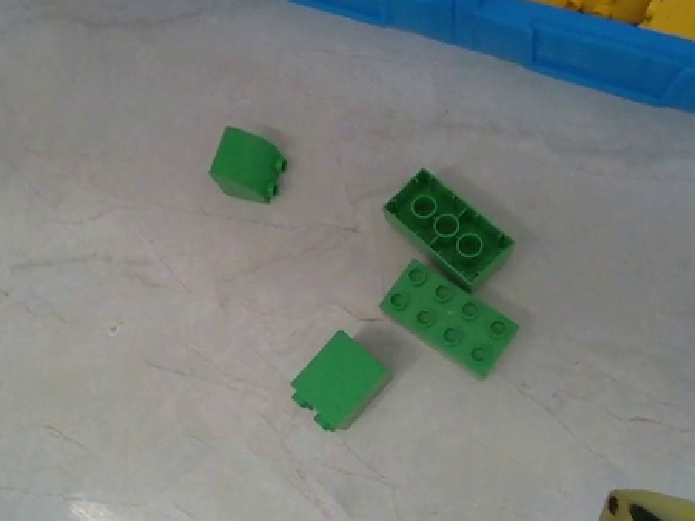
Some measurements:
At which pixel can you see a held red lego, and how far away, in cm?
I don't see a held red lego.
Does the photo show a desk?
yes
